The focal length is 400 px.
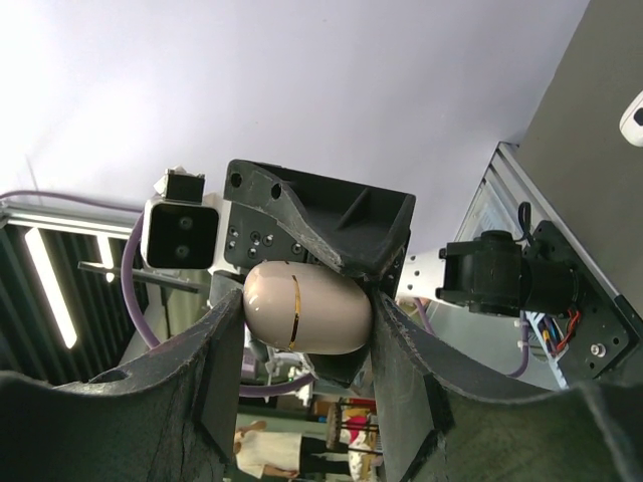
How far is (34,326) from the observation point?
3115 millimetres

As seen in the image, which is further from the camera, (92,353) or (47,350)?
(92,353)

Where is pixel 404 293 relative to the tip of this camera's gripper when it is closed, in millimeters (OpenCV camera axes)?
(106, 41, 336)

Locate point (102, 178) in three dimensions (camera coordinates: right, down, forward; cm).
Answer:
(-40.7, -12.3, 72.9)

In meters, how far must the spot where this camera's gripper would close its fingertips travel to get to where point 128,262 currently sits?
0.15

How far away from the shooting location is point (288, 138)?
0.67 meters

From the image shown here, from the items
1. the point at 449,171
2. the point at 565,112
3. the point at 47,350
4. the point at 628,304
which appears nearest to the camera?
the point at 628,304

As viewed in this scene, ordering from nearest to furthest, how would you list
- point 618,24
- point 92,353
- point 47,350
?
point 618,24 → point 47,350 → point 92,353

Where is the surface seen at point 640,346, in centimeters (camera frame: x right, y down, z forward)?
(29.4, 9.5, 35.8)

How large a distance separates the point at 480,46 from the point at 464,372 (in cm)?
61.9

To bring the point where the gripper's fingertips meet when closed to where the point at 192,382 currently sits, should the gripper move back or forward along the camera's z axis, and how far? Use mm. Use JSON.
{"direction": "back", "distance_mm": 75}

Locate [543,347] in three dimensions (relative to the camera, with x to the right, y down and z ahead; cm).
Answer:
(27.9, 13.1, 49.1)

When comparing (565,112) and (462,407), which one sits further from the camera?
(565,112)

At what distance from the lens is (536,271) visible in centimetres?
42.8

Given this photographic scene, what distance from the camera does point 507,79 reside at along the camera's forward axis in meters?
0.60

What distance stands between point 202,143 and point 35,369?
139.28 inches

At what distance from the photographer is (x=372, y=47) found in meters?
0.57

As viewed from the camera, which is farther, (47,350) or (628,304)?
(47,350)

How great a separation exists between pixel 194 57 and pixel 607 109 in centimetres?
55.1

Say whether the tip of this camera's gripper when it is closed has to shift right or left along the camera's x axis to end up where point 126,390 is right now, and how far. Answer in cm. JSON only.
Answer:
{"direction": "left", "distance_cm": 2.6}

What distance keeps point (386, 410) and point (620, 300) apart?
0.39 metres

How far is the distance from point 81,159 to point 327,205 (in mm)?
679

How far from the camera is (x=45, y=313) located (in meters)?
3.17

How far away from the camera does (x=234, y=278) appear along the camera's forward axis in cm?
21.6

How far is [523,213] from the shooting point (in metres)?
0.52

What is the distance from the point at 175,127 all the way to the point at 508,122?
0.55 metres

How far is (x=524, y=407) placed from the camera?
43mm
